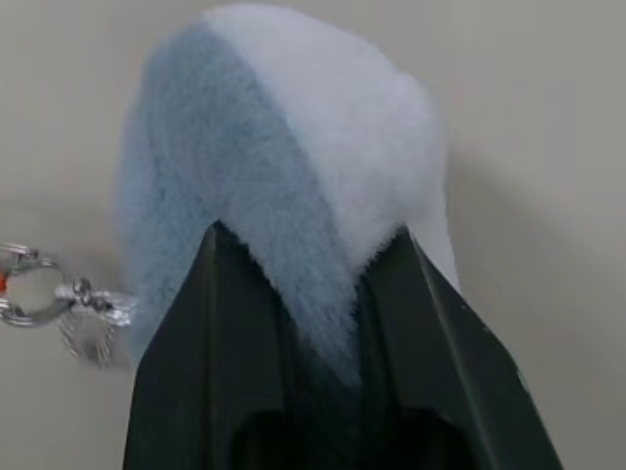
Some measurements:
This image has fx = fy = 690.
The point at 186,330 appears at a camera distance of 2.6in.
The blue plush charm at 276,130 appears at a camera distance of 3.0in.
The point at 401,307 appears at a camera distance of 2.7in.
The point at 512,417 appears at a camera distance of 2.6in.
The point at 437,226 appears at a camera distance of 3.5in.
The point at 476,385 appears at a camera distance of 2.6in.
